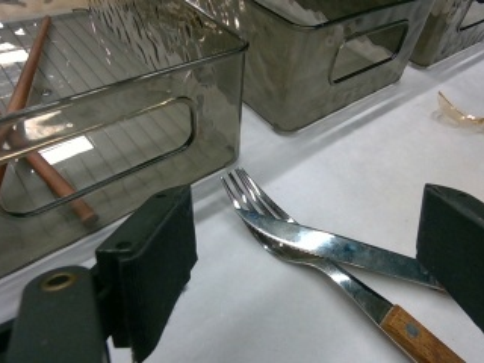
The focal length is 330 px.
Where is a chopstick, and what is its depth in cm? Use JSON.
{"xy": [58, 183], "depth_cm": 16.8}
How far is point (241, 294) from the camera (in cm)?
15.3
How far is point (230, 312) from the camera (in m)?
0.15
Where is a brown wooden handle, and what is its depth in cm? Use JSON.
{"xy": [424, 348], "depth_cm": 13.4}
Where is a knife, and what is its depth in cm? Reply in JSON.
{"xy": [331, 245], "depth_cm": 16.7}
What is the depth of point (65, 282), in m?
0.06
